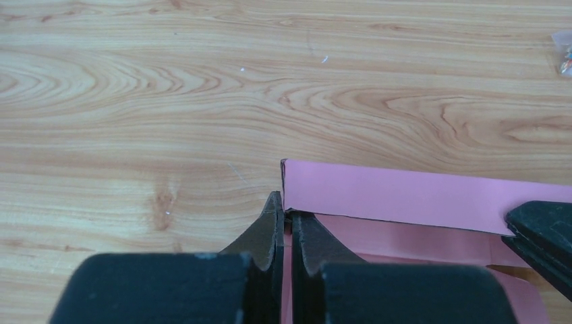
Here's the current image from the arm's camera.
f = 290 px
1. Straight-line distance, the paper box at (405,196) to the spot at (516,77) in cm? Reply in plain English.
Straight-line distance, the paper box at (405,196) to the spot at (516,77): 17.6 cm.
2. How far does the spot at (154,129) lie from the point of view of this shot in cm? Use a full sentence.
Along the camera's viewing axis, the spot at (154,129) is 21.5 cm out.
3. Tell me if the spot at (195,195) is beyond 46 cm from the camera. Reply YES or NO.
NO.
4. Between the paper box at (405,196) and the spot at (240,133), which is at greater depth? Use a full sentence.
Comparing the paper box at (405,196) with the spot at (240,133), the object at greater depth is the spot at (240,133).
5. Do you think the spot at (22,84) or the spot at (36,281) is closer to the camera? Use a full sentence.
Of the spot at (22,84) and the spot at (36,281), the camera is closer to the spot at (36,281).
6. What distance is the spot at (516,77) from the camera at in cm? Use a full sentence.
In camera coordinates, the spot at (516,77) has a depth of 21.0 cm.
